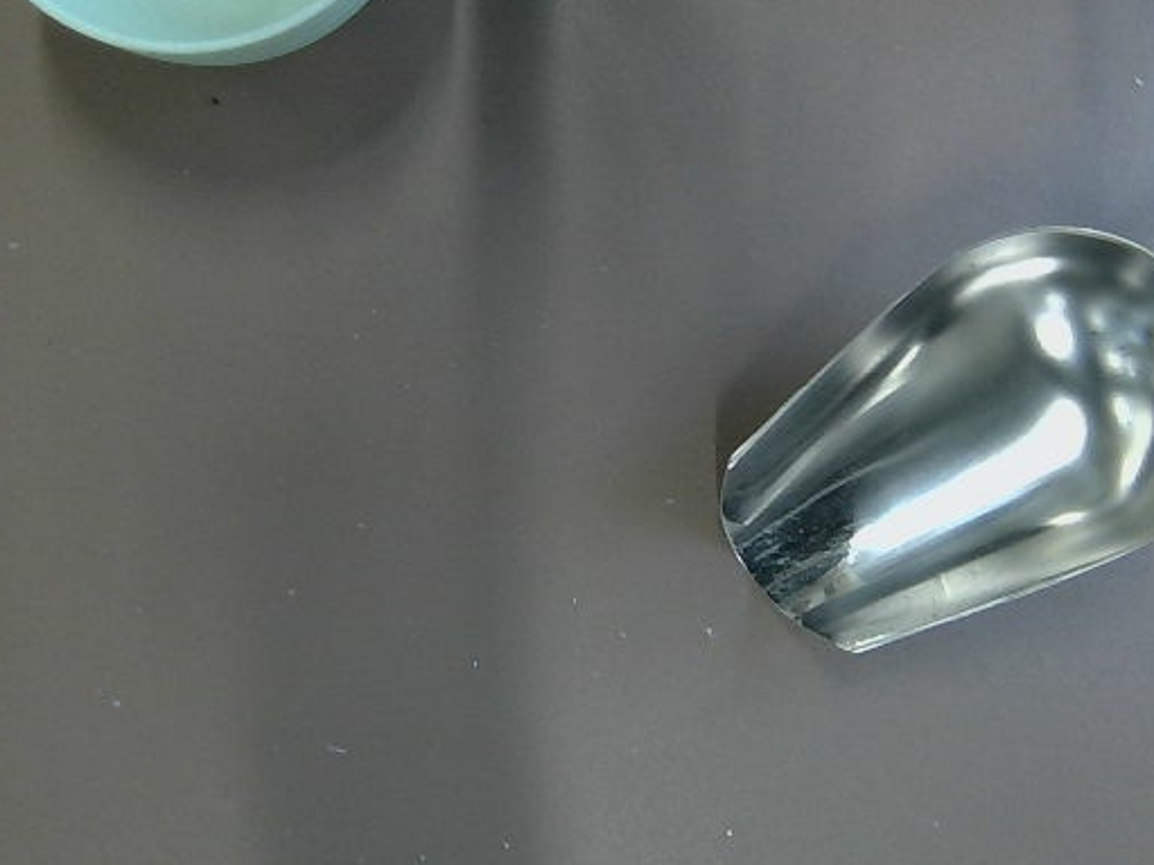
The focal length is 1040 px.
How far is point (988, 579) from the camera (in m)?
0.310
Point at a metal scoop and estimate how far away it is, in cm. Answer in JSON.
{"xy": [1024, 425], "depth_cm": 30.9}
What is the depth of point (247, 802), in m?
0.332
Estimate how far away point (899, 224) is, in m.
0.339
